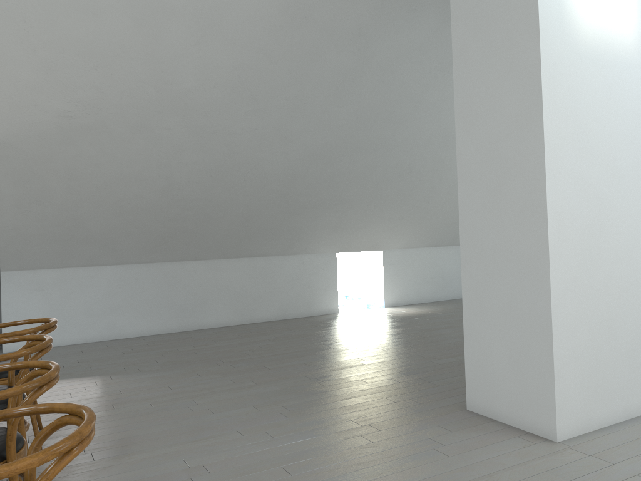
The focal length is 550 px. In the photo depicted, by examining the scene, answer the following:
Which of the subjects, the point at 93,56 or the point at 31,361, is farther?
the point at 93,56

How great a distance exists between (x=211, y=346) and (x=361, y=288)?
16.0 meters

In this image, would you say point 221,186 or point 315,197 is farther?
point 315,197

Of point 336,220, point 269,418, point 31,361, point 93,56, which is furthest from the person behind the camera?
point 336,220

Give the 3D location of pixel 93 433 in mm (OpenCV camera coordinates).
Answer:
(-616, 570, 1507)

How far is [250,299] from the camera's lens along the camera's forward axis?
7.65 metres

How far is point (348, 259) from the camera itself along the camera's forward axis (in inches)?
860

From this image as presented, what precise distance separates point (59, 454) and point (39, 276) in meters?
5.70

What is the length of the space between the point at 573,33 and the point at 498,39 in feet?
1.37

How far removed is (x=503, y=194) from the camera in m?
3.38

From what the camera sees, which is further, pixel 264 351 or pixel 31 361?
pixel 264 351

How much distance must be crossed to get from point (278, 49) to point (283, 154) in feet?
4.63

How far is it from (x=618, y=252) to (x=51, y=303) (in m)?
5.88

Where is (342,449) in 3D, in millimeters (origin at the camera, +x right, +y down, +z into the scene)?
(124, 1258, 3087)

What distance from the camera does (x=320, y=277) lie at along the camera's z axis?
8.20 m

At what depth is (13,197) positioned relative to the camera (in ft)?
17.7

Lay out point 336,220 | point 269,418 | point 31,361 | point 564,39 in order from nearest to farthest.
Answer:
point 31,361 → point 564,39 → point 269,418 → point 336,220

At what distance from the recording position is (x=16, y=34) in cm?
414

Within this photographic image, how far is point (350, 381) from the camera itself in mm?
4488

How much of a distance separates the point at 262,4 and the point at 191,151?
175cm

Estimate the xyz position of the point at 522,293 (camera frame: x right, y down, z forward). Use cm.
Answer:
(119, 41, 327)

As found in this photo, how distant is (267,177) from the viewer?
21.0 ft

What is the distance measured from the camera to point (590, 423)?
10.6 feet
